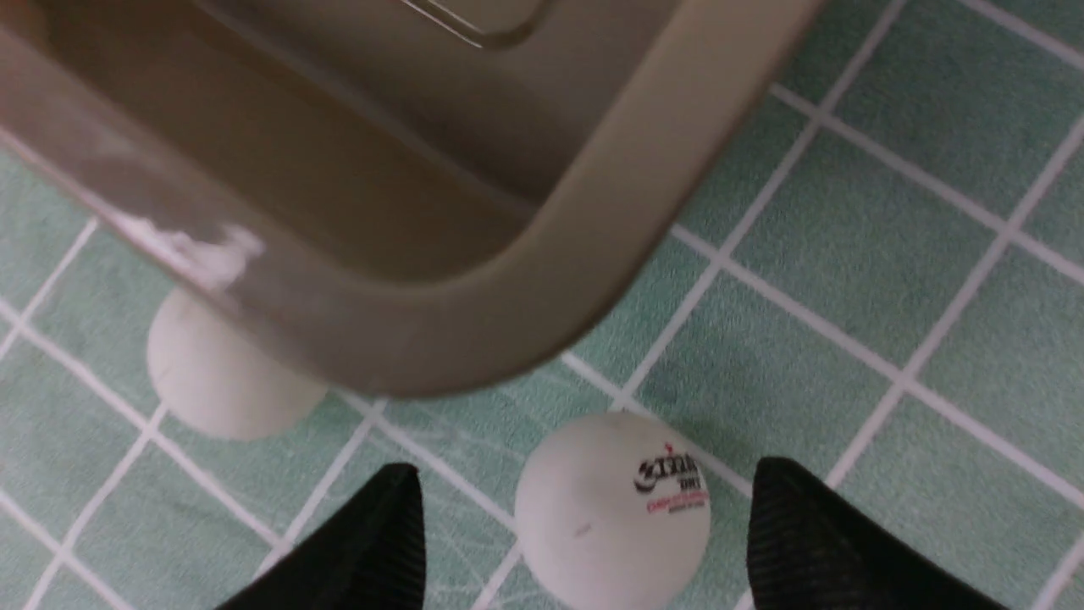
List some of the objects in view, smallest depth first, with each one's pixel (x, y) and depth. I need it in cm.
1. white golf ball: [612, 510]; 12.8 cm
2. white golf ball: [209, 375]; 15.0 cm
3. brown plastic bin: [598, 36]; 16.7 cm

